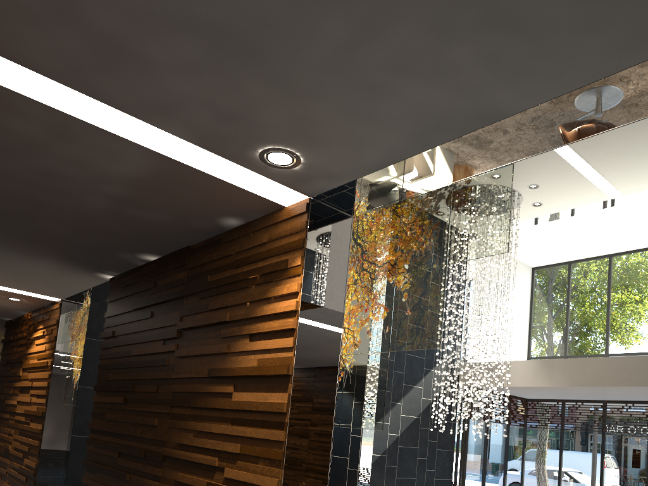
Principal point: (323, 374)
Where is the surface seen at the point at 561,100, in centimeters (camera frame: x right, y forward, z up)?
(81, 185, 93)

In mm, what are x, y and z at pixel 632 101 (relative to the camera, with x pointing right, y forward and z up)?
(1030, 1821, 909)

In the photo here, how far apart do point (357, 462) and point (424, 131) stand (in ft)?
24.3

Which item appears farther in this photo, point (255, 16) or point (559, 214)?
point (559, 214)

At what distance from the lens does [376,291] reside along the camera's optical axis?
4102 millimetres

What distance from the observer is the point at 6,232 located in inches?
152

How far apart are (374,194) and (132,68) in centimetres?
123

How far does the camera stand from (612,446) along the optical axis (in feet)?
36.4

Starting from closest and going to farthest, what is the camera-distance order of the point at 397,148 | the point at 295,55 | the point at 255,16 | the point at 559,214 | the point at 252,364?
the point at 255,16
the point at 295,55
the point at 397,148
the point at 252,364
the point at 559,214

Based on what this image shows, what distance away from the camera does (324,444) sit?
2.84m

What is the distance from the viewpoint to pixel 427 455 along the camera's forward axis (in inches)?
404

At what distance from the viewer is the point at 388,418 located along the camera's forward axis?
957cm

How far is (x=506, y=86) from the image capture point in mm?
1806

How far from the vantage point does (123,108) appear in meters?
2.15

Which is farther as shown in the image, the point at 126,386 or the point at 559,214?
the point at 559,214

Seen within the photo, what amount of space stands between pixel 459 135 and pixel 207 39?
0.99m

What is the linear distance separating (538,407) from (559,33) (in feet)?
38.5

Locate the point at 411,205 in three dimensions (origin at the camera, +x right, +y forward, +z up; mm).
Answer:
(632, 3962, 1225)

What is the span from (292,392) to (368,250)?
192cm

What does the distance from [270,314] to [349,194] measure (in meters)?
0.73

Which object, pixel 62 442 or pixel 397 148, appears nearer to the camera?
pixel 397 148

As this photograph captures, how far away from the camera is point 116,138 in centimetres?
240

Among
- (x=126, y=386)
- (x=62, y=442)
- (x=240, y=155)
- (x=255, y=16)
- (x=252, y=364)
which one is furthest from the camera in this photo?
(x=62, y=442)
